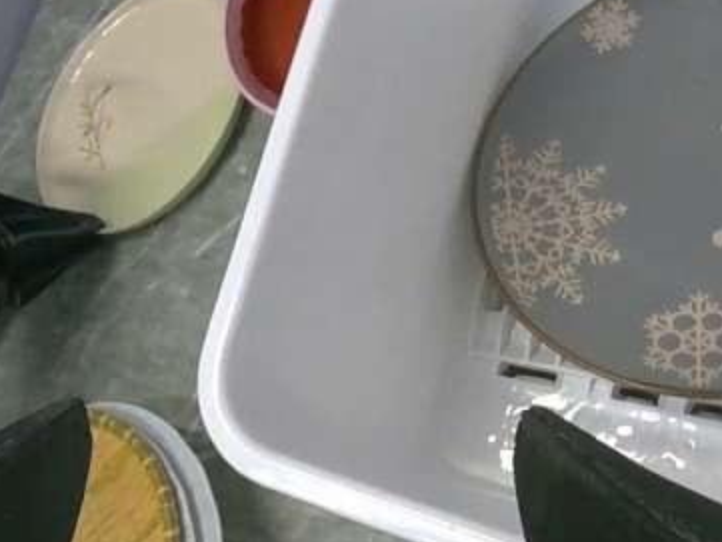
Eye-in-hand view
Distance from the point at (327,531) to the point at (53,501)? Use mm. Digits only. 310
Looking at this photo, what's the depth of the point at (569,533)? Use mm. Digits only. 114
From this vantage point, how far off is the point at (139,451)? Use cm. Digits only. 42.9
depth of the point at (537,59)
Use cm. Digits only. 39.6
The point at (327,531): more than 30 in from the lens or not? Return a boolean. False
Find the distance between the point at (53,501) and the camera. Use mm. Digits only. 126
